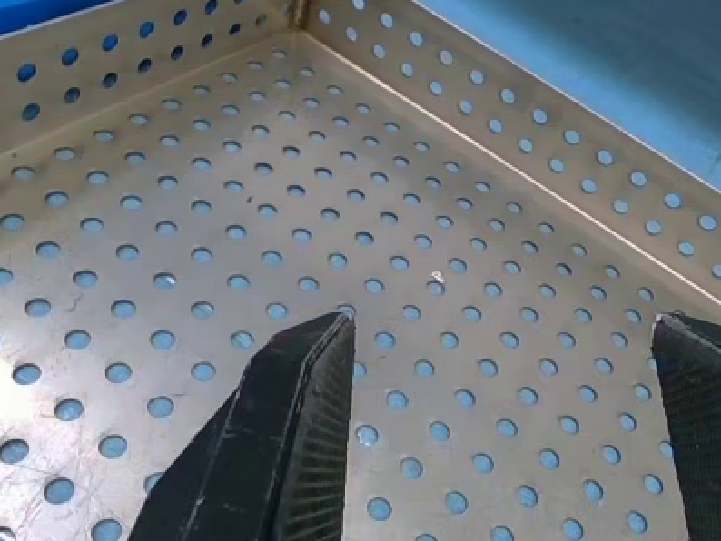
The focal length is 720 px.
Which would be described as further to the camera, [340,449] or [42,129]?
[42,129]

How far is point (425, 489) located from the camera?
0.184 meters

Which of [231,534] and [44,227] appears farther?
[44,227]

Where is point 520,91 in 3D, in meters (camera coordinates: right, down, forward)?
(0.061, -0.068, 0.271)

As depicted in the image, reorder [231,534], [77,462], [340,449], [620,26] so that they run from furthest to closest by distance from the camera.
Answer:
1. [620,26]
2. [77,462]
3. [340,449]
4. [231,534]

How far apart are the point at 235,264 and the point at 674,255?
0.167m

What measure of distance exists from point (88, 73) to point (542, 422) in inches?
6.98

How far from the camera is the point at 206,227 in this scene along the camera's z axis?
0.740ft

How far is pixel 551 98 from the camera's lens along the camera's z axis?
26.5 cm

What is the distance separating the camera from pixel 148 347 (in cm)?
19.5

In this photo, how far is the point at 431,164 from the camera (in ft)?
0.902

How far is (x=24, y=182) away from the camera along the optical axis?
0.220 meters

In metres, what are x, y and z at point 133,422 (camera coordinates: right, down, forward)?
(-0.056, 0.038, 0.181)

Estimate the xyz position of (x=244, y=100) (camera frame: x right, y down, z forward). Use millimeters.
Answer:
(-42, -62, 269)

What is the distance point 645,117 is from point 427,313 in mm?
187

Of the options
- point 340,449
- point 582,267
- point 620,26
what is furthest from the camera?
point 620,26

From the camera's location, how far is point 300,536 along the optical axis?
0.069m

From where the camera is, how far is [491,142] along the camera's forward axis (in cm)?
28.8

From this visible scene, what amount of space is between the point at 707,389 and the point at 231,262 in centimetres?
16.0

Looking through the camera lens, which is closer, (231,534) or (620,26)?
(231,534)

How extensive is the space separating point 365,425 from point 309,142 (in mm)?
114

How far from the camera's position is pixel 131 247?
0.702 feet

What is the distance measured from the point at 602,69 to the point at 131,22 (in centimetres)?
23.2
